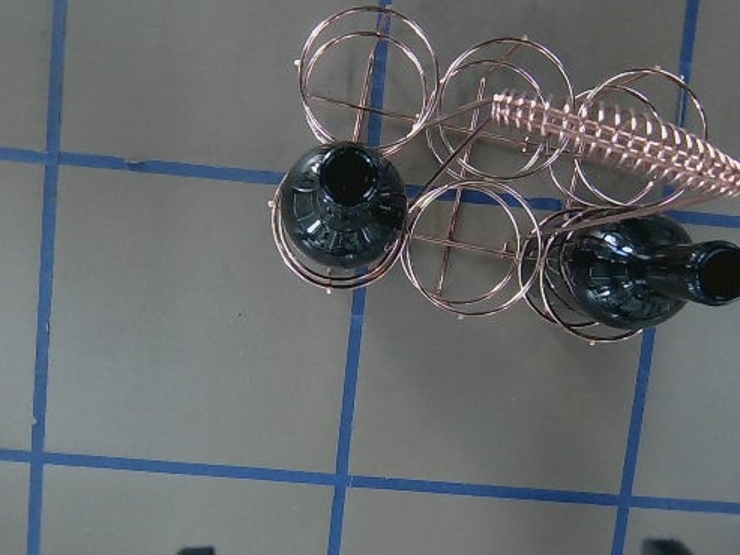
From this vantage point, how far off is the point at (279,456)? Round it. 0.56 metres
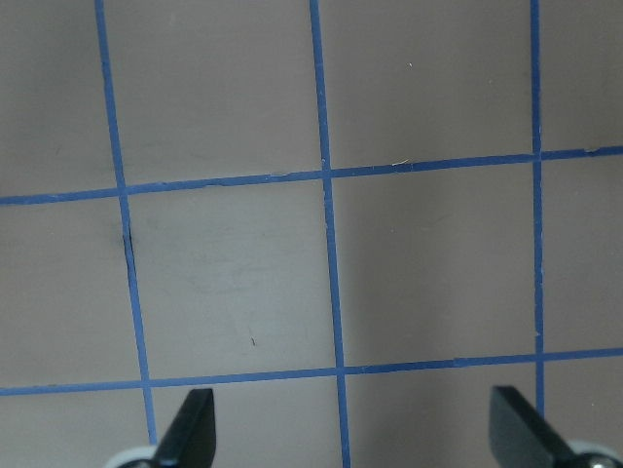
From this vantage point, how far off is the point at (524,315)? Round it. 0.53 metres
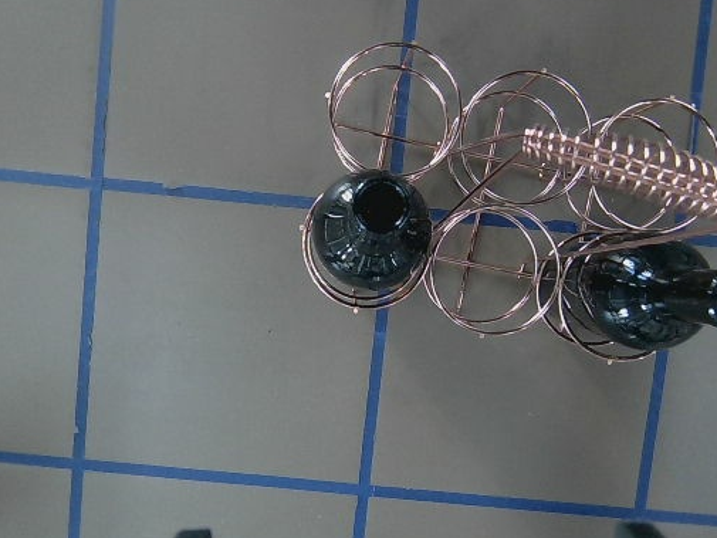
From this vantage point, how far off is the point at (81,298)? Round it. 0.55 metres
